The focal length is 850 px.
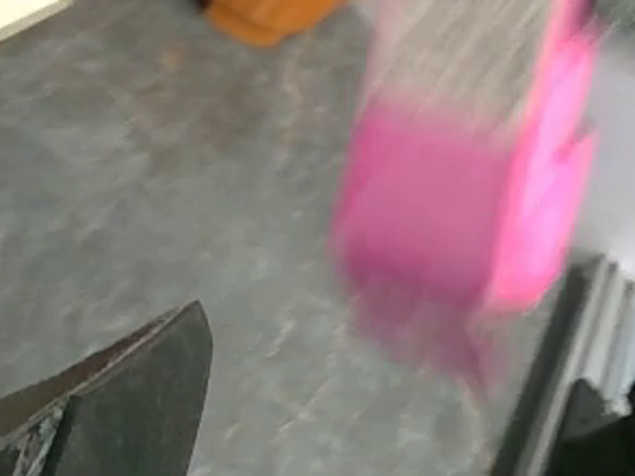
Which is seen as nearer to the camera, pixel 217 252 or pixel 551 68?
pixel 551 68

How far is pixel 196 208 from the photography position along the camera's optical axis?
56.5 cm

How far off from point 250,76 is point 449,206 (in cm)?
53.0

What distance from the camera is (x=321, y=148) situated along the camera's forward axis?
0.679 m

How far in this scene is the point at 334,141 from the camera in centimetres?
69.3

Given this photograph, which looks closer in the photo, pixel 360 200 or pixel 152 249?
pixel 360 200

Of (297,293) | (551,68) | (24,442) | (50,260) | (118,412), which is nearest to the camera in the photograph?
(24,442)

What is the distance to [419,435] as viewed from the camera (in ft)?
1.898

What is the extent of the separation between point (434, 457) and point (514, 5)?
47.0cm

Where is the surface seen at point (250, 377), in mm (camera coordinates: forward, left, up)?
(520, 38, -83)

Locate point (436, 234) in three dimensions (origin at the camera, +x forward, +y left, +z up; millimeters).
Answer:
(161, -23, 1)

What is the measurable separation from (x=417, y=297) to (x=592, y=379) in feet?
2.060

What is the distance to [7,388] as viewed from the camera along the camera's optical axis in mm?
430

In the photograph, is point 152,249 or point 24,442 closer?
point 24,442

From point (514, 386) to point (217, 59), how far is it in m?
0.346

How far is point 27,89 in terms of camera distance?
0.531 metres

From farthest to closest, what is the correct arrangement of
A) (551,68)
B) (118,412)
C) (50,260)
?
1. (50,260)
2. (551,68)
3. (118,412)

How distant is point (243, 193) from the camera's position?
59.7 cm

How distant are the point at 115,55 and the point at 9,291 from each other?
204 mm

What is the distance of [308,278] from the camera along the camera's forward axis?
594 millimetres

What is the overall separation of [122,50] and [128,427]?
514 mm

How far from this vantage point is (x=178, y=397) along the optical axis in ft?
0.451

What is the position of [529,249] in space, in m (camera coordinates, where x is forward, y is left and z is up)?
(0.165, -0.042, -0.002)
